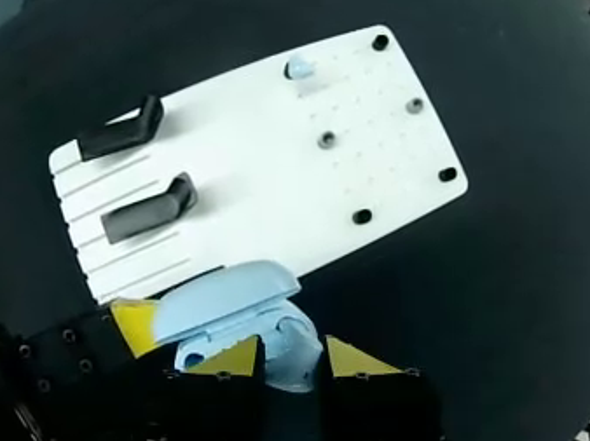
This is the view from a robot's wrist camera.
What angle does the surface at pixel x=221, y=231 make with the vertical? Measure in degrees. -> 89
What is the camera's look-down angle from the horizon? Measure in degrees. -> 82
